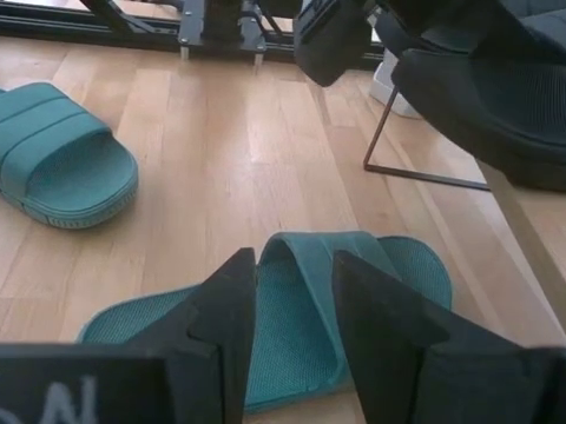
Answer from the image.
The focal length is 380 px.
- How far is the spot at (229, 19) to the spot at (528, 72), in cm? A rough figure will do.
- about 45 cm
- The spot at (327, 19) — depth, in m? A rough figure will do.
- about 0.16 m
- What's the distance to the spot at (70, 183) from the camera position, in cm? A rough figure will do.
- about 30 cm
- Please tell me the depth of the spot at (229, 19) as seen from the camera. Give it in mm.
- about 540 mm
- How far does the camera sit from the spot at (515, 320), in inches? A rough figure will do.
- about 13 in
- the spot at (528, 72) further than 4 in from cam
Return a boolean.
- true
